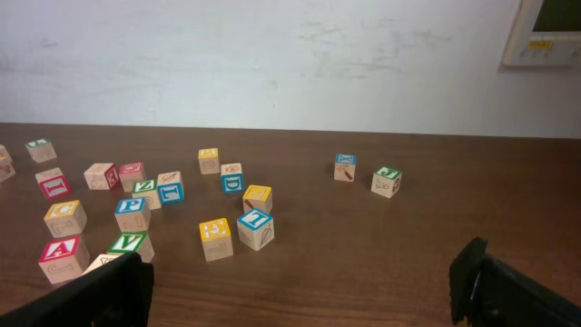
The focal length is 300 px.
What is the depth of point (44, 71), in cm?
62.5
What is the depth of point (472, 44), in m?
0.521
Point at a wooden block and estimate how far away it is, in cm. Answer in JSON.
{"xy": [255, 223], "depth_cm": 32.9}
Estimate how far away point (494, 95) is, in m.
0.563
